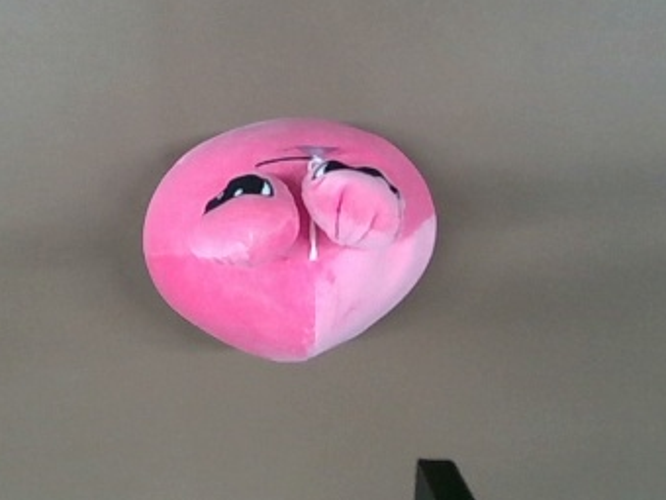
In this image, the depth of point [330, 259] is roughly 41.9 centimetres.
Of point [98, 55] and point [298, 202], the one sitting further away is point [98, 55].
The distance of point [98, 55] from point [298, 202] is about 21.8 centimetres.
